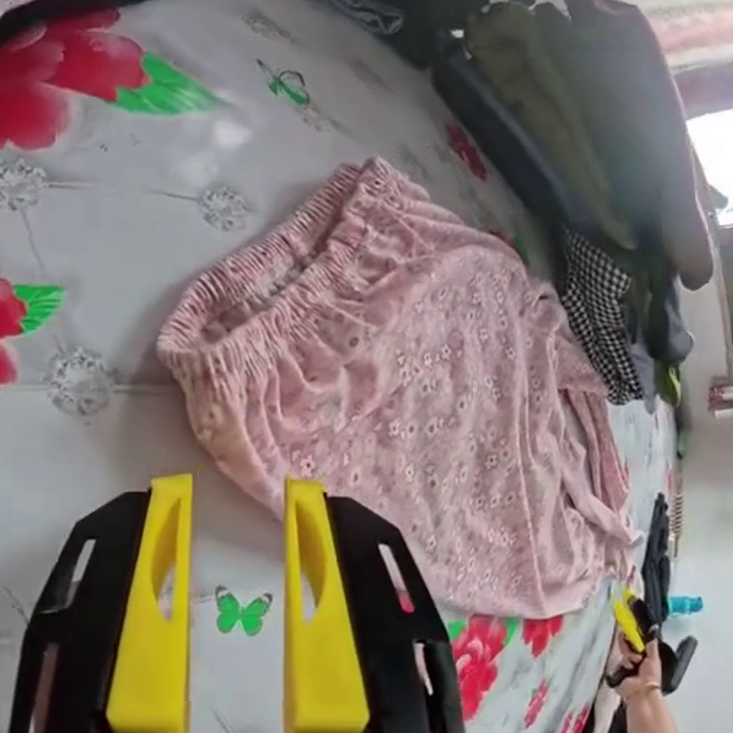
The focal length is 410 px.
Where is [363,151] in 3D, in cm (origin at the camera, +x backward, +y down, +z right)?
(-34.3, -18.6, 0.7)

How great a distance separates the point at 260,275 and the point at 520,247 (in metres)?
0.418

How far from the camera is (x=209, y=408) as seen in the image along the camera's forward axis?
0.583 ft

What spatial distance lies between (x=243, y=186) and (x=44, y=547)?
0.233m

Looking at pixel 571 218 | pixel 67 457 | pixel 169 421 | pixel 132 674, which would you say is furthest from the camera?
pixel 571 218

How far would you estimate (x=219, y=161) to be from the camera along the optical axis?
0.236 meters

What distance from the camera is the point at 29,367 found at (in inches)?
5.44

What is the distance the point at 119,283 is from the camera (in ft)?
0.582

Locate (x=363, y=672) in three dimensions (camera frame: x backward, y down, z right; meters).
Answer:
(-0.060, 0.054, 0.003)

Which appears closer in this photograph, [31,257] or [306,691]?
[306,691]

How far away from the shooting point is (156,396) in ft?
0.583

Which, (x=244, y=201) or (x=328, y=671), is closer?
(x=328, y=671)

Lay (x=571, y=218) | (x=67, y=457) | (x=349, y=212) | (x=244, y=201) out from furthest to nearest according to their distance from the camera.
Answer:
1. (x=571, y=218)
2. (x=349, y=212)
3. (x=244, y=201)
4. (x=67, y=457)

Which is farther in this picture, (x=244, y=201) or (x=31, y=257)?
(x=244, y=201)

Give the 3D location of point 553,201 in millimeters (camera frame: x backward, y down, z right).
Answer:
(-560, -243, 273)

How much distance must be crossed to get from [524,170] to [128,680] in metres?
0.650

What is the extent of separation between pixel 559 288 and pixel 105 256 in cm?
59.9

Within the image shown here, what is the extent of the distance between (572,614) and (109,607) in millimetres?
707

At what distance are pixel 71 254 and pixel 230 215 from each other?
9.6 cm

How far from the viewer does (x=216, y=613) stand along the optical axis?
0.170m

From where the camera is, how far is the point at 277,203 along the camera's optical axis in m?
0.261

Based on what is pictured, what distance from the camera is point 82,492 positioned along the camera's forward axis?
140mm

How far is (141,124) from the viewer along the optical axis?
0.668 ft
